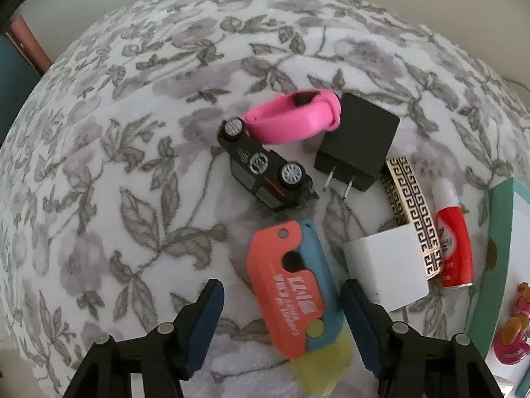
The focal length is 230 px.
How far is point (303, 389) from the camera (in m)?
0.11
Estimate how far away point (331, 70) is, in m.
0.16
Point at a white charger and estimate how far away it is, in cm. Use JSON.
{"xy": [387, 267], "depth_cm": 10.6}
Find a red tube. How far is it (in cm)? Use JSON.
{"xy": [452, 237], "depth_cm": 11.5}
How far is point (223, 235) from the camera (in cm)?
13.7
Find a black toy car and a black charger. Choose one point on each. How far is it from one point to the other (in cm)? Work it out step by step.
Black toy car: at (267, 170), depth ~ 11.5 cm
Black charger: at (357, 142), depth ~ 12.1 cm
Difference across the image ~ 5.4 cm
Depth difference = 12.1 - 11.5 = 0.6 cm
Total distance = sqrt(difference across the image**2 + depth difference**2) = sqrt(5.4**2 + 0.6**2) = 5.4 cm
